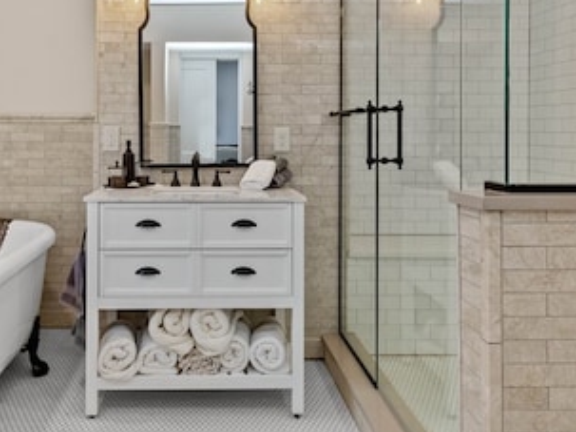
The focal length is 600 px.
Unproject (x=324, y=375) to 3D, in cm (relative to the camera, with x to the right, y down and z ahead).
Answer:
(15, 75, 299)

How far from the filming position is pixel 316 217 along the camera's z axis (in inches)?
123

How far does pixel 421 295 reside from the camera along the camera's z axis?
6.93ft

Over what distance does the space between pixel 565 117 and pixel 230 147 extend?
1.68 meters

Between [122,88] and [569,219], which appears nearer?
[569,219]

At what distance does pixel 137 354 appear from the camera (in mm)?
2498

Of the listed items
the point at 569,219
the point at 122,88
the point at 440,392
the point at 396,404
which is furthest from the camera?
the point at 122,88

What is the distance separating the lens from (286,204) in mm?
2480

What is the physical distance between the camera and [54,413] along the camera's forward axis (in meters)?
2.43

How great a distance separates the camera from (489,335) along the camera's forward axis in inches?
53.9

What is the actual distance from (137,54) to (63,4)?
68cm

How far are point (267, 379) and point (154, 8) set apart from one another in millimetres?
1862

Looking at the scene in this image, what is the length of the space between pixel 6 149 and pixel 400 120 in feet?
7.25

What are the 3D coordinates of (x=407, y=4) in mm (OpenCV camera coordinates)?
(429, -771, 2176)

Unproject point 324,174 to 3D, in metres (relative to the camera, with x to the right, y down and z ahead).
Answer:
(0.17, -0.22, 3.13)

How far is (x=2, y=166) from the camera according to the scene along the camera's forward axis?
3193mm

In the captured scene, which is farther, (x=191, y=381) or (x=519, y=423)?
(x=191, y=381)

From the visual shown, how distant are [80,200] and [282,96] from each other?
4.17 feet

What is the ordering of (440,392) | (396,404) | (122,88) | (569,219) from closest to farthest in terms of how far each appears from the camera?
(569,219) → (440,392) → (396,404) → (122,88)

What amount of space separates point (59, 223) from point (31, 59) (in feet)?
3.13

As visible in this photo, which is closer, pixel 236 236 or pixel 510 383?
pixel 510 383

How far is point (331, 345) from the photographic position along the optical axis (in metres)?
3.05

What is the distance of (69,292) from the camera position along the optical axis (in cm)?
280
